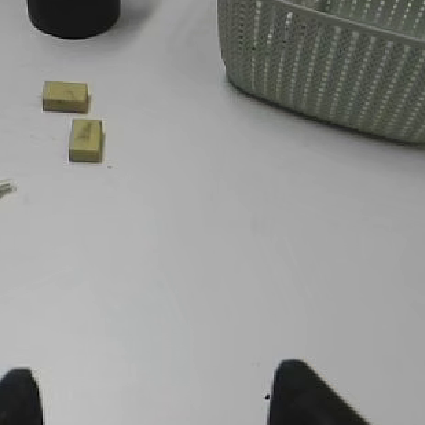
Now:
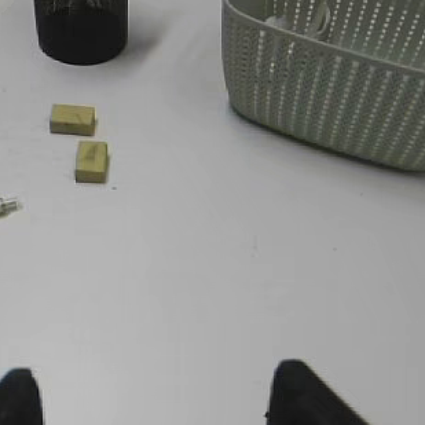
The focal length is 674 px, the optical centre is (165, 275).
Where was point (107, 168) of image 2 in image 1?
[103, 146]
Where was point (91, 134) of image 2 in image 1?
[85, 111]
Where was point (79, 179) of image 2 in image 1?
[73, 159]
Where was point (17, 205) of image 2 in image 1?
[11, 187]
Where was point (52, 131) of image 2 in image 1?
[45, 109]
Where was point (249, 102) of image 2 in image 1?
[247, 75]
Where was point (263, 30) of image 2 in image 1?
[259, 1]
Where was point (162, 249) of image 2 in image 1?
[160, 230]
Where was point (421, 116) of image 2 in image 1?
[423, 87]
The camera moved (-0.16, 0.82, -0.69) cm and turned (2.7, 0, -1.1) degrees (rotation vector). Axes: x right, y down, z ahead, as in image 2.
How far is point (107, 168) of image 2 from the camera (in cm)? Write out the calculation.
Same point in image 1: (103, 146)
Lens distortion: small
Corrected for the turn = (103, 146) rotated by (-2.7, 0, 1.1) degrees = (106, 177)
Disparity in y = 177 - 168 = 9 px, too small to triangulate
Depth: about 48.8 cm
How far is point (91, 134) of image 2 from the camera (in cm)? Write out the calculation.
Same point in image 1: (85, 111)
Lens distortion: small
Corrected for the turn = (85, 111) rotated by (-2.7, 0, 1.1) degrees = (89, 143)
Disparity in y = 143 - 134 = 9 px, too small to triangulate
Depth: about 50.9 cm
